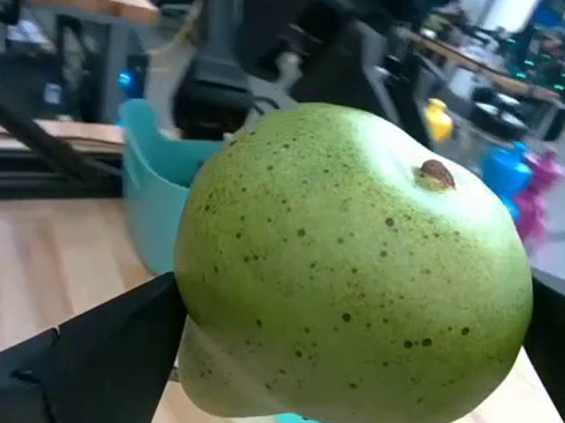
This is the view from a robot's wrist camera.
Between the surface at (496, 403) and the surface at (521, 6), which is further from where the shot was taken? Reply in plain English. Answer: the surface at (521, 6)
Estimate the distance from the camera to the surface at (266, 399). In centimeters, please. Reply in plain English. Answer: 9.6 centimetres from the camera.
In this picture, how far from the camera is the surface at (192, 251)? In centimeters, please. Reply in plain English. Answer: About 9.3 centimetres.
camera to the surface at (0, 307) distance pls
In centimeters, please. Reply in plain English. Answer: Estimated at 35.3 centimetres.
quick q: the surface at (291, 80) under 50 centimetres from the cam? Answer: Yes
Estimate depth: the surface at (243, 268). In centimeters, please. Reply in plain English. Answer: It's 8.4 centimetres away.
